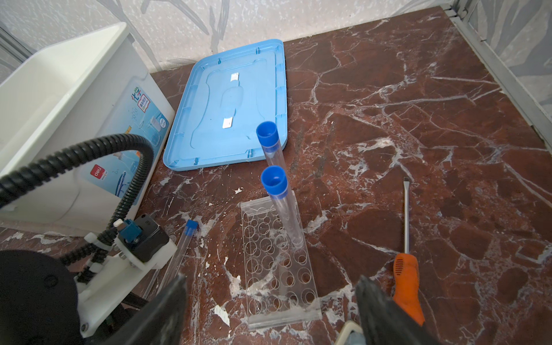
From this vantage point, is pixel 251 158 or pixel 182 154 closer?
pixel 251 158

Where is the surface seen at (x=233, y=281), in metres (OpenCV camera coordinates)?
(-0.047, 0.132, 0.255)

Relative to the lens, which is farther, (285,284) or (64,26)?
(64,26)

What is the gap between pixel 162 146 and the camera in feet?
1.336

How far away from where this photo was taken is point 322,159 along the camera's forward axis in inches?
12.20

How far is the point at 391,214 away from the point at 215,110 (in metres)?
0.372

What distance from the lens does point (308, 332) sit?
0.211 m

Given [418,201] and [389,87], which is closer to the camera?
[418,201]

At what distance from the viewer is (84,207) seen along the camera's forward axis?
0.860 ft

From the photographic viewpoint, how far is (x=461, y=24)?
1.286ft

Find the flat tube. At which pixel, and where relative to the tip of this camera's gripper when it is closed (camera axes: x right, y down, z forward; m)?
(186,236), offset (-0.127, 0.041, 0.209)

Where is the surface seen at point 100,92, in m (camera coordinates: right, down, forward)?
(-0.243, -0.111, 0.282)

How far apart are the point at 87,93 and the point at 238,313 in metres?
0.335

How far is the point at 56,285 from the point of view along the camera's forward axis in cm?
11.2

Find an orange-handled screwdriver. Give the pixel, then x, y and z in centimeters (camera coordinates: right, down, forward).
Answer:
(404, 262), at (14.3, 8.7, 20.3)

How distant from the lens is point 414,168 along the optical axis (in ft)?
0.876

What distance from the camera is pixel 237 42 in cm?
55.2

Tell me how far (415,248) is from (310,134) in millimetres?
208

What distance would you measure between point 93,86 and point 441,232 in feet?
1.572

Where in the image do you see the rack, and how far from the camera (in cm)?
(277, 298), 23.1 cm
